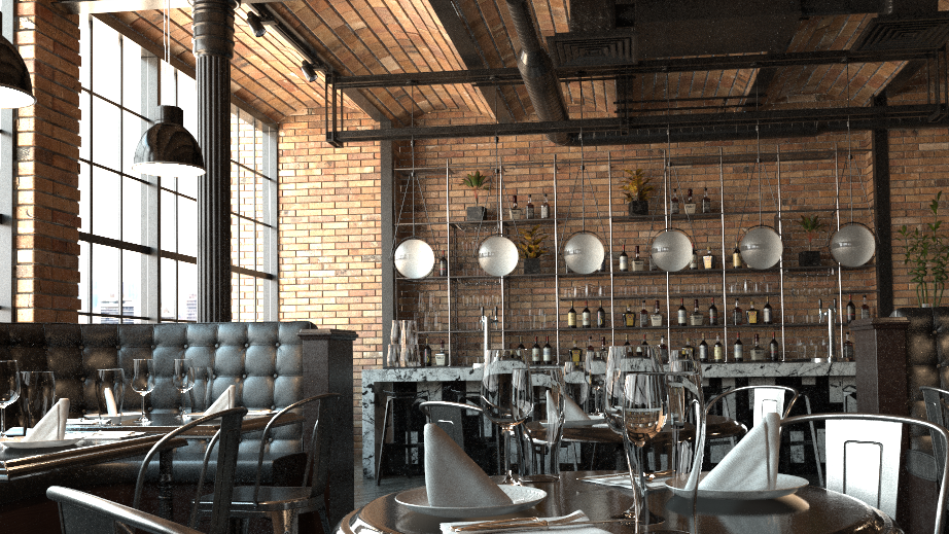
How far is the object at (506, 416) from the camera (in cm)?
159.1
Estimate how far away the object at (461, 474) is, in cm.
140.2
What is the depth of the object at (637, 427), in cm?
129.1
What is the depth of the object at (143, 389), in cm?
359.4
